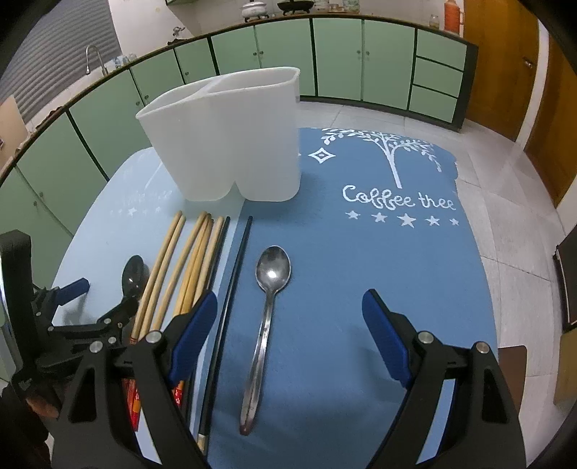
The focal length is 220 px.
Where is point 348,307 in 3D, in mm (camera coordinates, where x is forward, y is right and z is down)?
(156, 44, 53)

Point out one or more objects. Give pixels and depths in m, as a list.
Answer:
- white holder [231, 137]: 0.164 m
- steel spoon [269, 314]: 0.157 m

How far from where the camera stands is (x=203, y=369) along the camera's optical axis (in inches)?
5.36

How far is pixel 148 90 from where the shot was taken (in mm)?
1032

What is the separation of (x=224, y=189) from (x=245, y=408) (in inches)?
8.30

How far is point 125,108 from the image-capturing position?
0.942 m

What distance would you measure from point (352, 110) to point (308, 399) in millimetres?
1755

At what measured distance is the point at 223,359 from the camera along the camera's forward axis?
141 millimetres

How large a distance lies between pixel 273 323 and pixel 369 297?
8.3 centimetres

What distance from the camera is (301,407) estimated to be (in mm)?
117

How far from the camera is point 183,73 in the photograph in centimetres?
125.2

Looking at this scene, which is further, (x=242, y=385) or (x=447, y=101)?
(x=447, y=101)

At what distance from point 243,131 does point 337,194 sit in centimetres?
11.5

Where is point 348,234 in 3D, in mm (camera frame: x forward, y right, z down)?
(193, 53, -1)

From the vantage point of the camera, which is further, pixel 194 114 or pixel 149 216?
pixel 149 216

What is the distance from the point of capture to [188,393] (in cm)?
12.2

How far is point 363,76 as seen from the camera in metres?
1.241
